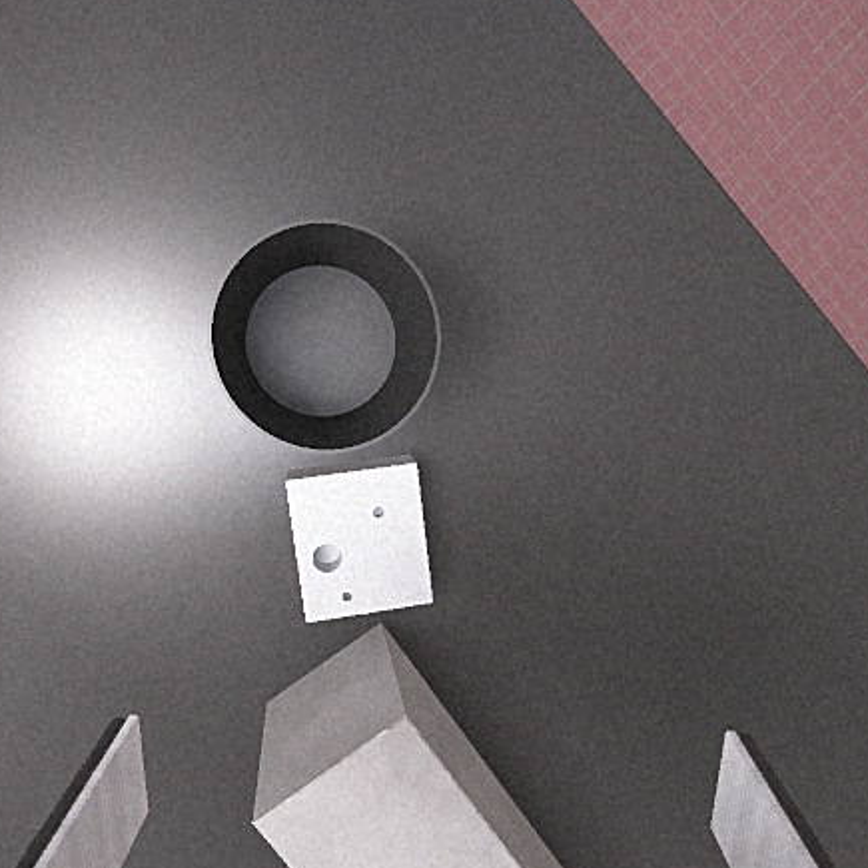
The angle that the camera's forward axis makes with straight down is 11°.
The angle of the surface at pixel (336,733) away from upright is 0°.
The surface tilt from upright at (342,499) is 90°.
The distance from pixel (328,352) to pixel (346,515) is 7 centimeters.
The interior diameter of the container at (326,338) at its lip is 7 centimeters.
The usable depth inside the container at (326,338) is 9 centimeters.
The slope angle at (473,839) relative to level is 0°.
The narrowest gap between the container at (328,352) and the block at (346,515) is 2 centimeters.
